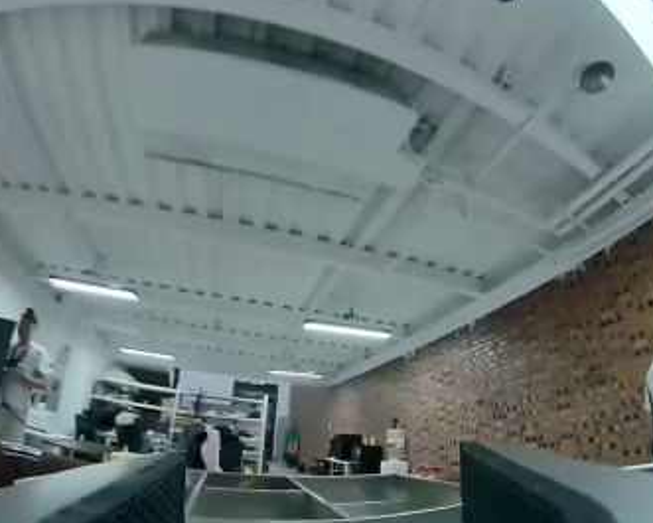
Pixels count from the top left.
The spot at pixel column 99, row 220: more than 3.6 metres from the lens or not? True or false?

false

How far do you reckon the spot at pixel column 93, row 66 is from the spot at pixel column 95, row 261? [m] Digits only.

2.684

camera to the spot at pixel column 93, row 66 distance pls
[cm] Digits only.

139.5

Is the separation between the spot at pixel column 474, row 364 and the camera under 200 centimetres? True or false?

false

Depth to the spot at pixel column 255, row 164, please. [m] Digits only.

1.794

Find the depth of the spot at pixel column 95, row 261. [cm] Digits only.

326.4

